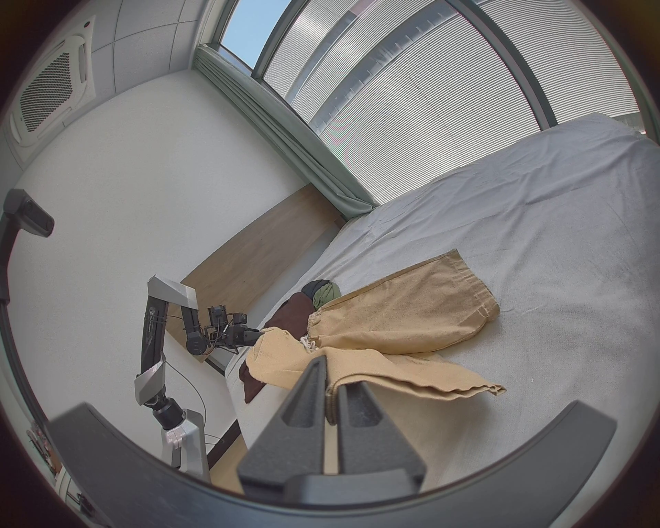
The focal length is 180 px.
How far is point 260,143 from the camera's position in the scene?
1.265m

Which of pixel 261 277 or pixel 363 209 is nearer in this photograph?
pixel 261 277

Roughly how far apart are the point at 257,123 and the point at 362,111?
85.4cm

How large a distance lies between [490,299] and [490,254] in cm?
14.7

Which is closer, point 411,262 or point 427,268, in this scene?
point 427,268

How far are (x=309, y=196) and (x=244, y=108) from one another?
99.6cm

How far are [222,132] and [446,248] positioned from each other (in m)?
1.673

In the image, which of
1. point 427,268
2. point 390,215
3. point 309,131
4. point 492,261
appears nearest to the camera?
point 492,261

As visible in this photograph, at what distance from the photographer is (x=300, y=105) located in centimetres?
112.5

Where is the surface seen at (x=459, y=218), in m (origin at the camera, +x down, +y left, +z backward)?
(-0.144, -0.403, -0.465)

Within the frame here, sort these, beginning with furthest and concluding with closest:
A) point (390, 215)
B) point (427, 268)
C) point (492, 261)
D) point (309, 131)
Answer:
point (309, 131) > point (390, 215) > point (427, 268) > point (492, 261)

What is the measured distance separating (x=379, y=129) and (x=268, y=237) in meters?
1.042

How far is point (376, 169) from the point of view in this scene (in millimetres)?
1186

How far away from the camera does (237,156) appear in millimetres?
1141

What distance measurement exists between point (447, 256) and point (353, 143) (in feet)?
3.789

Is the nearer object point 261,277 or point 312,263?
point 261,277

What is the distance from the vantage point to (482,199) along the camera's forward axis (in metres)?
0.435

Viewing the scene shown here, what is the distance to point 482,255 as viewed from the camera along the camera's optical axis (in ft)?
1.007

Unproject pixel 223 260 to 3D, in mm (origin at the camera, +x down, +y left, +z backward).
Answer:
(-27, 630, -972)

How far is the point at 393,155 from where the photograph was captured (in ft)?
3.475

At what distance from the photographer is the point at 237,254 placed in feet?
3.357

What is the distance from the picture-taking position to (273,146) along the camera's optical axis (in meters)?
1.310

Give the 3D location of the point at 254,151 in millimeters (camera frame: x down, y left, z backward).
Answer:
(-906, 598, -1223)
